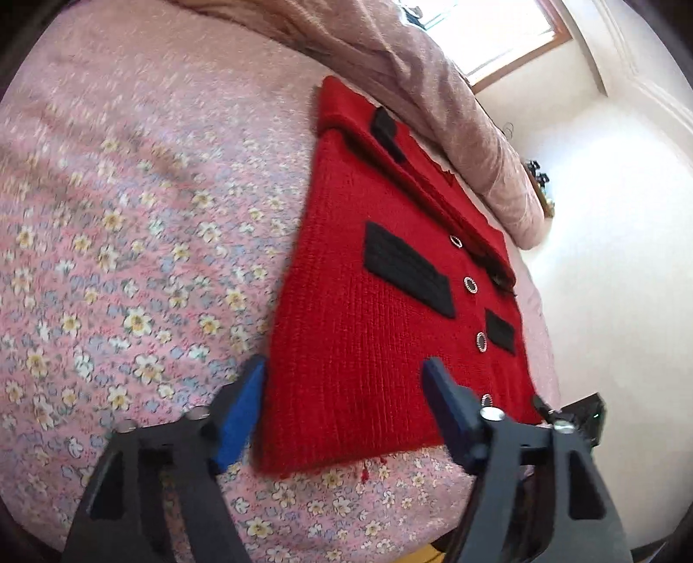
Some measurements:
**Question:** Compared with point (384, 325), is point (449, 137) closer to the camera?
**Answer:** no

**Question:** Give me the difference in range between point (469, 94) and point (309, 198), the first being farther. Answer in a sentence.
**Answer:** With point (309, 198) set to zero depth, point (469, 94) sits at 8.8in.

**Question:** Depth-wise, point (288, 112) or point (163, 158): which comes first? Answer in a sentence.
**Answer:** Of the two, point (288, 112) and point (163, 158), the one nearest the camera is point (163, 158).

